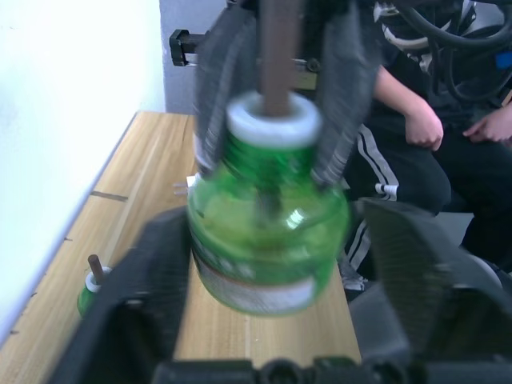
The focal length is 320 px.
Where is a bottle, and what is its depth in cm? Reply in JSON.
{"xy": [267, 232], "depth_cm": 7.8}
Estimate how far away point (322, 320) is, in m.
0.315
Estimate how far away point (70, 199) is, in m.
0.369
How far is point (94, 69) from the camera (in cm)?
39.2
